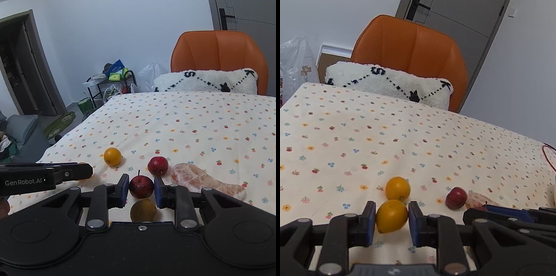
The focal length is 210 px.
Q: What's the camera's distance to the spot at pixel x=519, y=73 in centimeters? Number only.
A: 143.0
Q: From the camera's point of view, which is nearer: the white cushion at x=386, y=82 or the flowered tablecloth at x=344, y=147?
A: flowered tablecloth
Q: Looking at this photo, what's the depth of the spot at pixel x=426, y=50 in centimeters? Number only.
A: 82.9
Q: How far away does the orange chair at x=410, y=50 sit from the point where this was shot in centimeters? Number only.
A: 81.7
